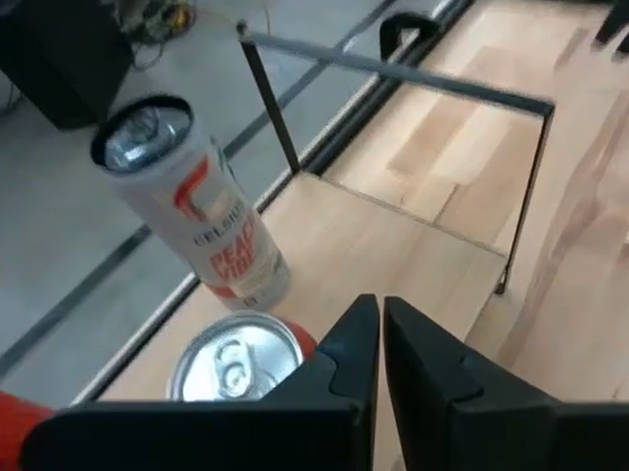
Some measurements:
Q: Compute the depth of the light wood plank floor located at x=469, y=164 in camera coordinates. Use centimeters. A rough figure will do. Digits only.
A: 40
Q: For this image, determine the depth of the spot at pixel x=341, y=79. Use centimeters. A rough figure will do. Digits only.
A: 197
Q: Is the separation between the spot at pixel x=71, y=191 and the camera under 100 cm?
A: no
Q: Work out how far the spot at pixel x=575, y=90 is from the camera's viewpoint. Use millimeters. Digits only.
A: 425
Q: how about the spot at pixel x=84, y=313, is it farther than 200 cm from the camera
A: no
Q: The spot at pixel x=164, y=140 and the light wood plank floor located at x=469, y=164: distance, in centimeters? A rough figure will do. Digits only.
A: 30
